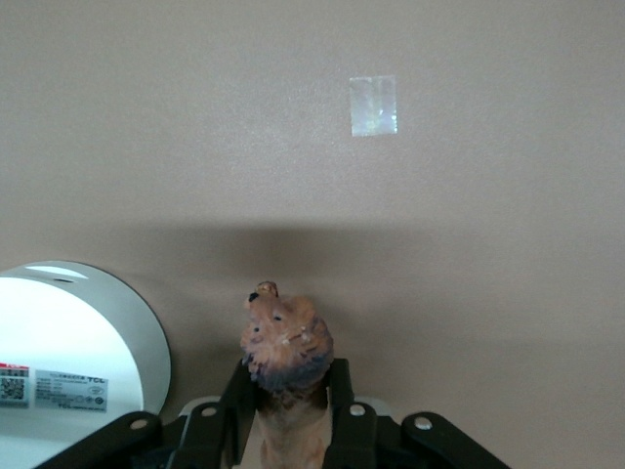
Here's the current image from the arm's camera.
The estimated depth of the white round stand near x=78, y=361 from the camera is 18.0cm.
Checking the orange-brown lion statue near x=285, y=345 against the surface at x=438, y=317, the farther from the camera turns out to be the surface at x=438, y=317.
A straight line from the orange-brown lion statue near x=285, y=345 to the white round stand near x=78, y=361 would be 11.7cm long.
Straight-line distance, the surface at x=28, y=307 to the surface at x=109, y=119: 9.8cm.
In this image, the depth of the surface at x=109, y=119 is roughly 19.3cm.
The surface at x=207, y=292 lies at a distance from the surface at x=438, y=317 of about 12.9cm.
